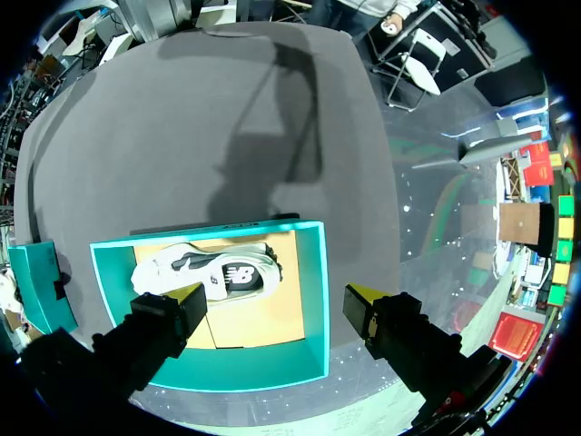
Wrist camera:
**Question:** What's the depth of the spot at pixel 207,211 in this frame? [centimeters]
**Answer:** 35.8

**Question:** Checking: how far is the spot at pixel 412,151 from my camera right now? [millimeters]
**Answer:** 1371

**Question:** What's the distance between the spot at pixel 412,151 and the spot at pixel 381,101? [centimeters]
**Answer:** 52.3

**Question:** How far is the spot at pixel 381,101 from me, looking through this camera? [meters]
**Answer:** 1.304

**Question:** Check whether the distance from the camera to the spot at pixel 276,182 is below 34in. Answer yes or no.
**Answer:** Yes.

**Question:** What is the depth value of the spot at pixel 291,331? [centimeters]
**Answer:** 38.7

